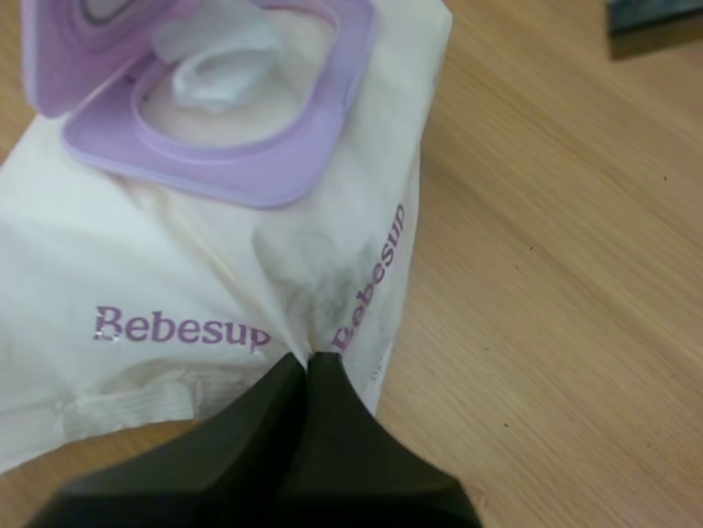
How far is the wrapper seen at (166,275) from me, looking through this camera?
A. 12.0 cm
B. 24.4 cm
A.
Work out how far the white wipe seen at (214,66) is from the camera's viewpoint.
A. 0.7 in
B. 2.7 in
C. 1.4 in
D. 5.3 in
D.
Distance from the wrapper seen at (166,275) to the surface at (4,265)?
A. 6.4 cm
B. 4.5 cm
B.
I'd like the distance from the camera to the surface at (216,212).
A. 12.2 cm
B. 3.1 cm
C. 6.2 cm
A.
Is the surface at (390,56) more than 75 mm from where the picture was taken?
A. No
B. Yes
B.
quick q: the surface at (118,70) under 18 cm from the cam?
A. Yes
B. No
A.
